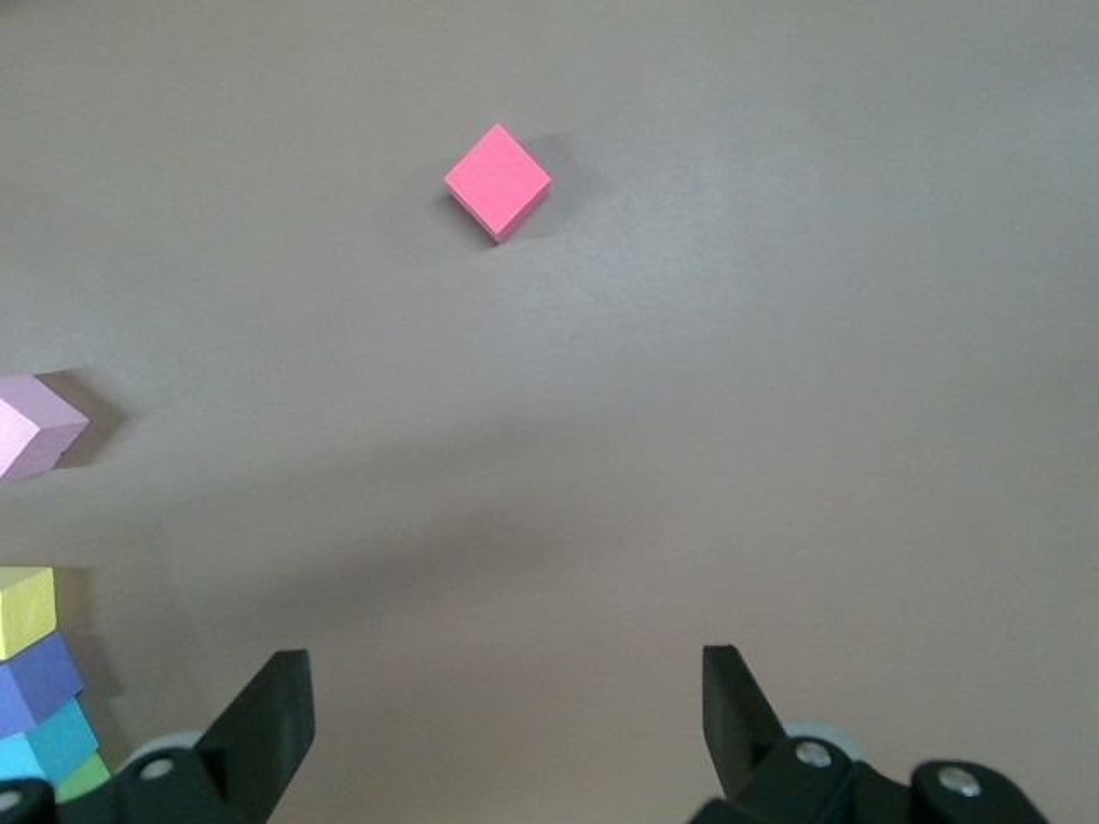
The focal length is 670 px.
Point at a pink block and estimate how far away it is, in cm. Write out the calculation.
Location: (498, 181)
Edges: (468, 153), (529, 214)
Span in the image = sqrt((529 - 468)**2 + (214 - 153)**2) = 86 px
True span ~ 6.4 cm
Distance = focal length * true span / span in the image = 670 * 6.4 / 86 = 49.9 cm
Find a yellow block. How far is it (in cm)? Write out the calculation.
Location: (28, 610)
Edges: (28, 567), (28, 644)
Span in the image = 644 - 567 = 77 px
True span ~ 6.6 cm
Distance = focal length * true span / span in the image = 670 * 6.6 / 77 = 57.4 cm
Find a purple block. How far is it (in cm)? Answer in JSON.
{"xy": [40, 678], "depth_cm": 56.3}
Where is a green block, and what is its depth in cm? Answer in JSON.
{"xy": [86, 771], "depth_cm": 59.9}
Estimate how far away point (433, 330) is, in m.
0.581
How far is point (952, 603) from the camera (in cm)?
61.7
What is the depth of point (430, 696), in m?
0.620
